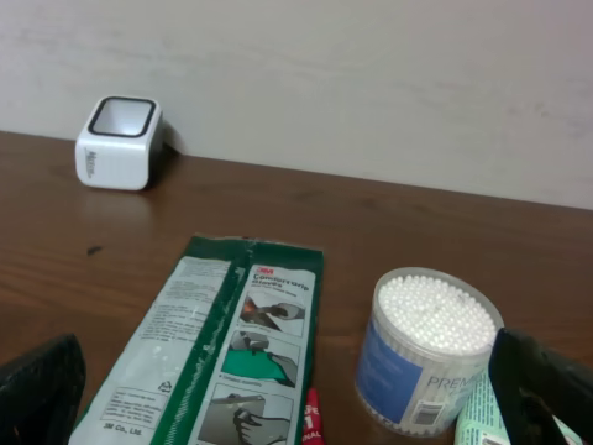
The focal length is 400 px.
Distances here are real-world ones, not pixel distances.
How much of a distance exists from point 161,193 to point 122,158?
0.201 feet

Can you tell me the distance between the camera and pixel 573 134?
572 mm

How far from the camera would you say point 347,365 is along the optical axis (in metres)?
0.310

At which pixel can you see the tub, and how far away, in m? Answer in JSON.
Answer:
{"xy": [428, 349], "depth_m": 0.232}

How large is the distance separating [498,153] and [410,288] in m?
0.413

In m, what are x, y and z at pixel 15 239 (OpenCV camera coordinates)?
(-0.280, 0.017, 0.385)

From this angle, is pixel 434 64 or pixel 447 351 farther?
pixel 434 64

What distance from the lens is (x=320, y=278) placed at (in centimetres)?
37.8

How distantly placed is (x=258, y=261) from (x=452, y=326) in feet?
0.628

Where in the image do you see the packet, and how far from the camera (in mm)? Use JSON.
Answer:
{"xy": [218, 356], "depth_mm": 277}

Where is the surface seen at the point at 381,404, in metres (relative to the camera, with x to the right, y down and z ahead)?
(0.055, 0.120, 0.265)

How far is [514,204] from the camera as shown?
61.2 cm

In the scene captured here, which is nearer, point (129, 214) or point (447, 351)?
point (447, 351)

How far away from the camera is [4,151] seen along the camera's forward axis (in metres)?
0.549

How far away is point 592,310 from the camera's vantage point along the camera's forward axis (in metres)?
0.410

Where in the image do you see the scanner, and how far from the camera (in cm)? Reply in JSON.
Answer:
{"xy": [117, 141], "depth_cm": 47.4}

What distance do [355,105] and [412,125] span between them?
87 mm

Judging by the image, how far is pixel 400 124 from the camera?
0.578 meters

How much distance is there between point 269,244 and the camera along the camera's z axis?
41.7cm

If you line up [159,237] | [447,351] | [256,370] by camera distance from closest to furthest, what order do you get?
1. [447,351]
2. [256,370]
3. [159,237]
